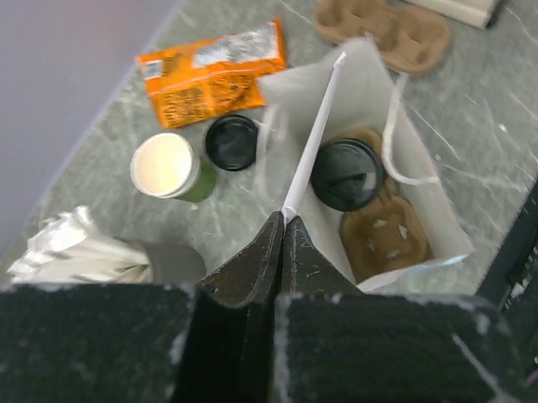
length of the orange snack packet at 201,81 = 249 mm.
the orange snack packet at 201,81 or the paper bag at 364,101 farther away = The orange snack packet.
